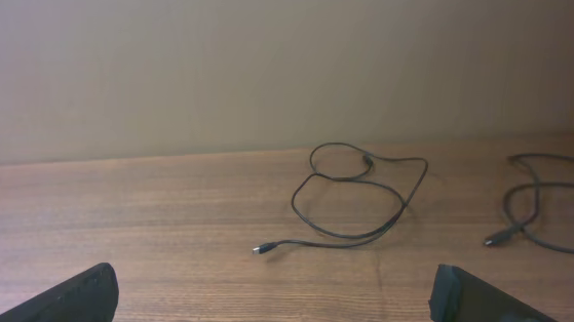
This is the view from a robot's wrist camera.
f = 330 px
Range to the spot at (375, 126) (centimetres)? 62
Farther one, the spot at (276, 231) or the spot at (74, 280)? spot at (276, 231)
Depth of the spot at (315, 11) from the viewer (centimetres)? 53
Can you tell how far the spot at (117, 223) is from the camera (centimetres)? 45
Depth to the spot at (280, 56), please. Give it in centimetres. 57
